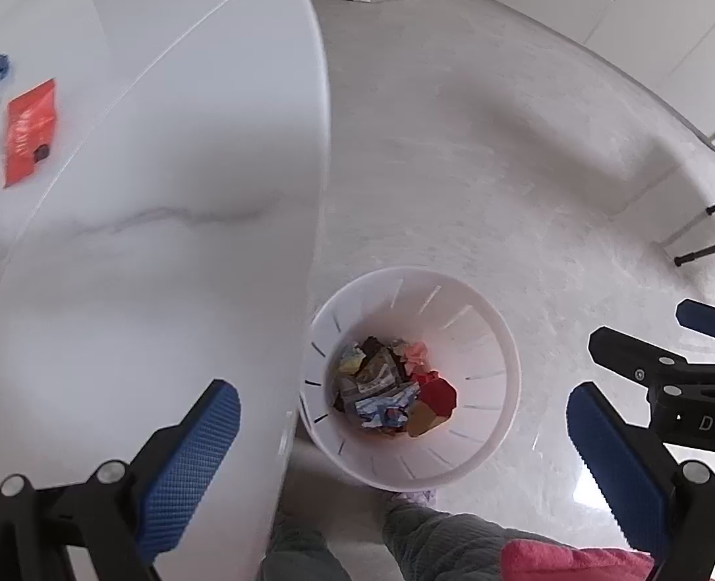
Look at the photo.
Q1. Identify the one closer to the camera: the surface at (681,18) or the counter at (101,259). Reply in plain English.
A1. Looks like the counter at (101,259).

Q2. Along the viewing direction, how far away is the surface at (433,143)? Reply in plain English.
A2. It's roughly 114.0 cm from the lens.

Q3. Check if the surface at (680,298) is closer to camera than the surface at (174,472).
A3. No

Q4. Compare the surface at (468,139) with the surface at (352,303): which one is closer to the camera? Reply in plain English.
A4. That would be the surface at (352,303).

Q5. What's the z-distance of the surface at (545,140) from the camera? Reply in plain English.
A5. The depth is 119.1 cm.

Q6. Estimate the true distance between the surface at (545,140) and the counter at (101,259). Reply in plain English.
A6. About 134.3 cm apart.

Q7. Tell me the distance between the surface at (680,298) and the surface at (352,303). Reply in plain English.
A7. Just about 124.7 cm.

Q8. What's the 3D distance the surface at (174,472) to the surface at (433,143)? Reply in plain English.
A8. They're about 119.4 cm apart.

